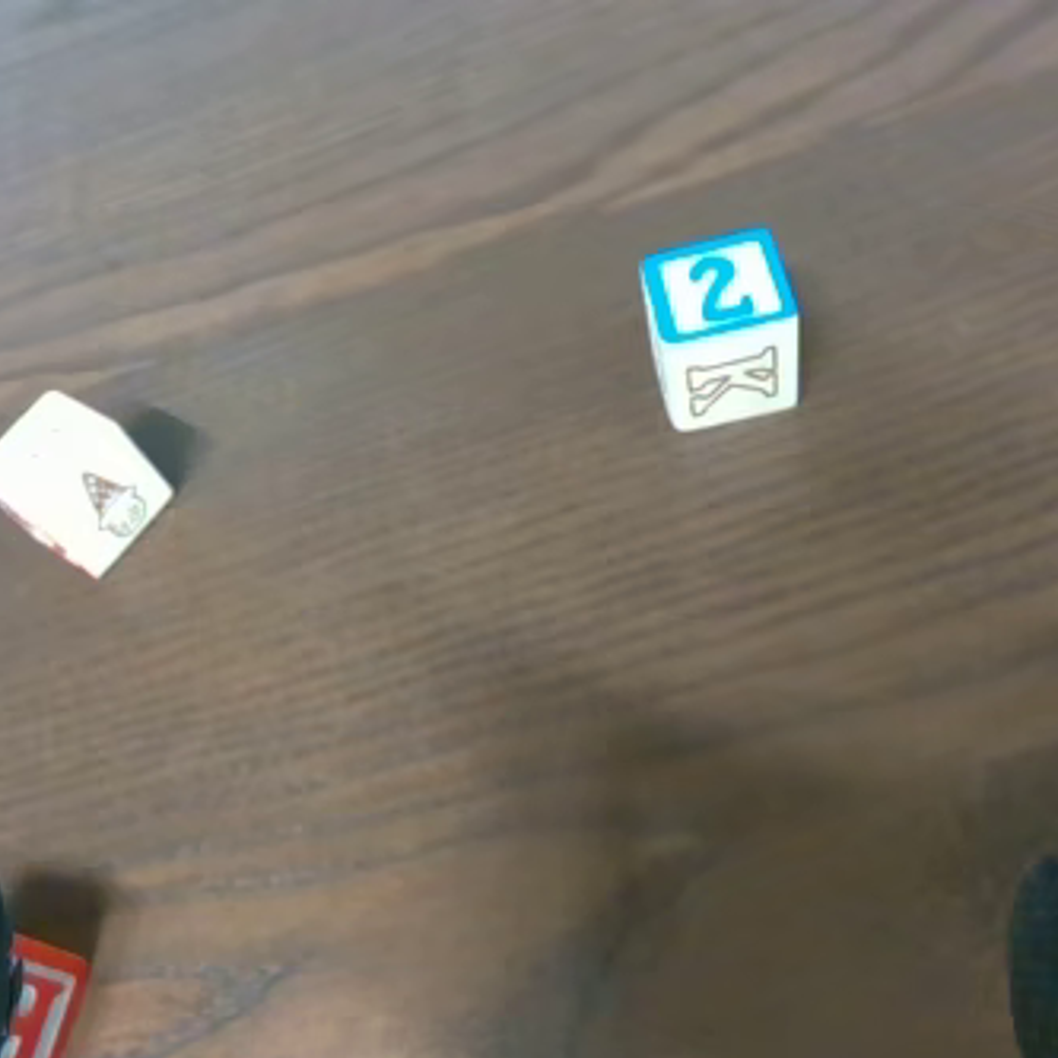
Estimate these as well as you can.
> Is the cube located at (719, 300) small enough across to fit a 0.053 m opening? Reply YES or NO.
YES
> Tell me how far into the scene the cube located at (719, 300) sits, measured from the camera. Reply in plain English.
The distance from the camera to the cube located at (719, 300) is 0.222 m.
